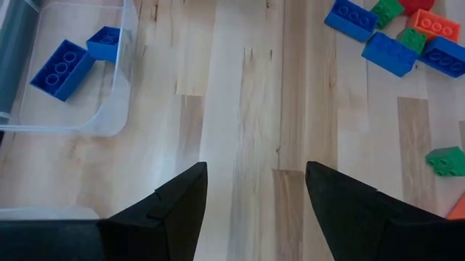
> Estimate the straight-line distance from the gripper tips to the blue block located at column 59, row 78.
1) 27 cm
2) 7 cm
3) 14 cm
4) 51 cm
1
> Please report the distance between the fingertips and the blue brick located at column 385, row 51.
1) 59 cm
2) 31 cm
3) 16 cm
2
> Out of the orange block located at column 429, row 22 and the long green studded brick located at column 445, row 159, which is closer to the end effector?
1) the orange block
2) the long green studded brick
2
